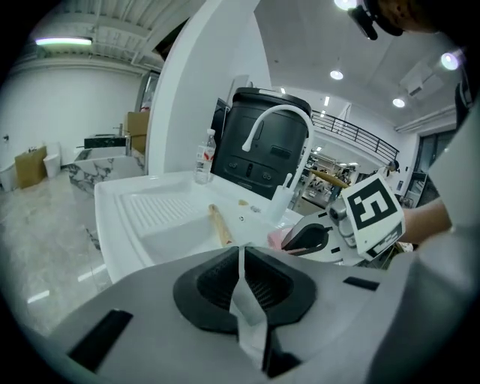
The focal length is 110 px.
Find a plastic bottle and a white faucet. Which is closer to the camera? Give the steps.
Plastic bottle: at (205, 152), depth ≈ 42.5 cm
White faucet: at (283, 193), depth ≈ 33.7 cm
Depths: 33.7 < 42.5
Answer: white faucet
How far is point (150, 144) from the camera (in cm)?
50.4
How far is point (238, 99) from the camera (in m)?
0.62
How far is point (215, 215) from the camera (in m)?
0.39
